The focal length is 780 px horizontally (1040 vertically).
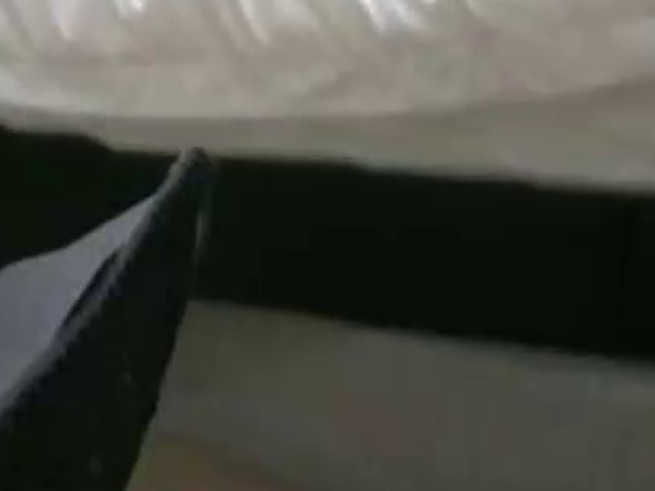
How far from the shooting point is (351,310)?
2.602 feet

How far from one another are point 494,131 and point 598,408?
221 mm

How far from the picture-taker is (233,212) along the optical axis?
31.72 inches

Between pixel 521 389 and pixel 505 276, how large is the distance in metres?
0.08

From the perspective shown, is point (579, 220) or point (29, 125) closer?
point (579, 220)

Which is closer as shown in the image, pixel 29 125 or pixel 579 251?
pixel 579 251

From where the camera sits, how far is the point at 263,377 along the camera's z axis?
2.826 ft

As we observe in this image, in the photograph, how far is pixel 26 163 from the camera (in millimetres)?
863

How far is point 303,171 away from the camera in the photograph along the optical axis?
0.77 meters

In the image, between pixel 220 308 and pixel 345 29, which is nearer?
pixel 345 29

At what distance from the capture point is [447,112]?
669 mm

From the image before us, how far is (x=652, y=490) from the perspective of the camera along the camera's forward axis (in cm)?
70.0

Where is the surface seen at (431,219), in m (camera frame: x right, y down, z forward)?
(0.100, -0.019, 0.741)

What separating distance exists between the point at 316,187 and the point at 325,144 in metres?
0.04

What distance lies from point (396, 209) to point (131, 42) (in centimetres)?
26.3

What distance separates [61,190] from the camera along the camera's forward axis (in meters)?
0.86

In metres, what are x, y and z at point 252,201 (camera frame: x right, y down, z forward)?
(-0.069, -0.033, 0.796)

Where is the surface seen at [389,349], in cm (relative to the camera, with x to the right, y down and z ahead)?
(6.4, 7.8, 78.2)

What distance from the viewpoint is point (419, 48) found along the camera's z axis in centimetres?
65.4

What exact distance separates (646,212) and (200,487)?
0.53m

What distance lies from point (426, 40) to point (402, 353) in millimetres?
245
